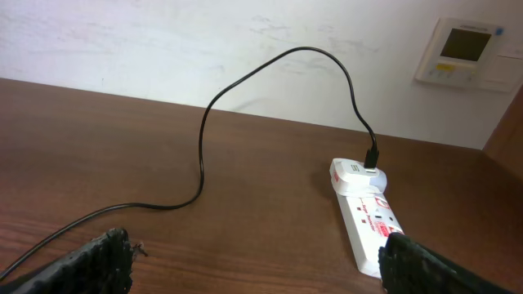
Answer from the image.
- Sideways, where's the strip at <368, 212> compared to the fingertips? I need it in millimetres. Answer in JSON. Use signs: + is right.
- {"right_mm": 138}
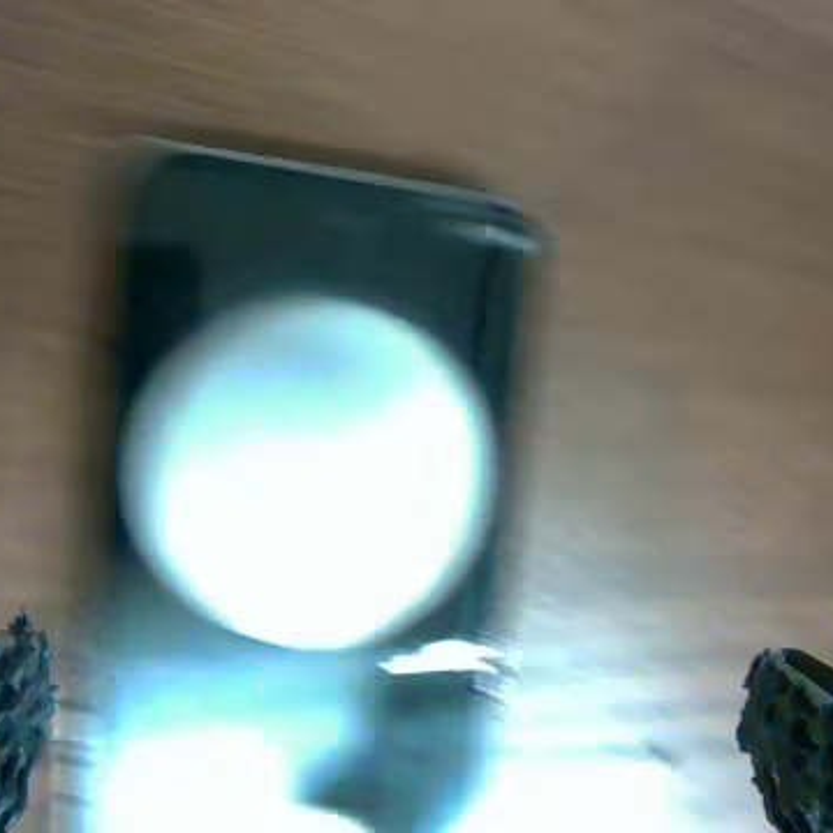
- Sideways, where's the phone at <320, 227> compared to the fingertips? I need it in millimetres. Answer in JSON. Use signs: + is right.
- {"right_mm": -13}
